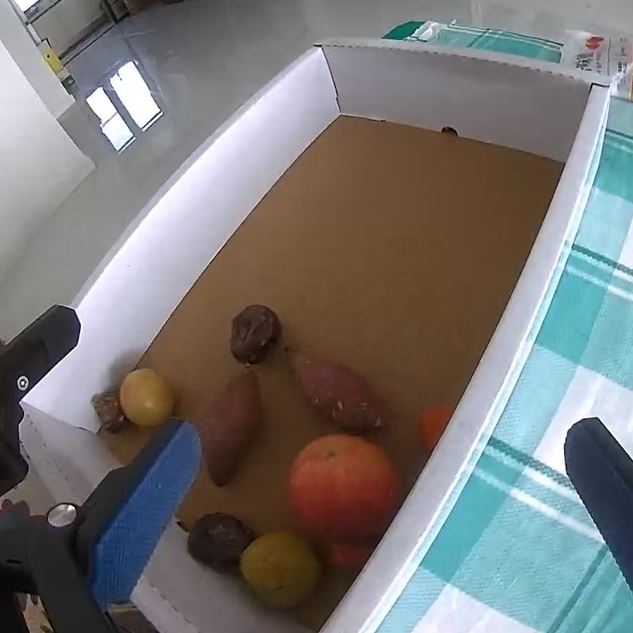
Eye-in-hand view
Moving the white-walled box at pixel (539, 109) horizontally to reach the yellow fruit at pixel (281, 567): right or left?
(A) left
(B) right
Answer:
A
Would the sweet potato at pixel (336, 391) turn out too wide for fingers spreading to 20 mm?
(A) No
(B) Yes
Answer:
B
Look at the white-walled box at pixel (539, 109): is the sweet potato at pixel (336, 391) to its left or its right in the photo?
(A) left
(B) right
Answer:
A
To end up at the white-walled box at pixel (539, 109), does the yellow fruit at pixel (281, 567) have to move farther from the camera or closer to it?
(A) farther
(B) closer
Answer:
A
